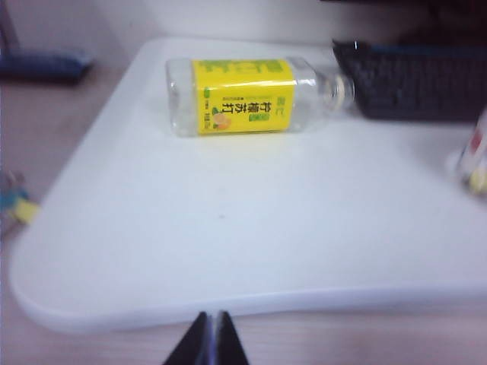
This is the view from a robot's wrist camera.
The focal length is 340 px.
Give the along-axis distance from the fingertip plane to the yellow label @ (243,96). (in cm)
22.8 centimeters

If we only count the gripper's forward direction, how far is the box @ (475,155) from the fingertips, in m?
0.192 meters

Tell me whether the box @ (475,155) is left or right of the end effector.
right

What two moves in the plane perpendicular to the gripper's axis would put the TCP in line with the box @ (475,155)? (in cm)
right 18.8 centimeters and down 3.6 centimeters

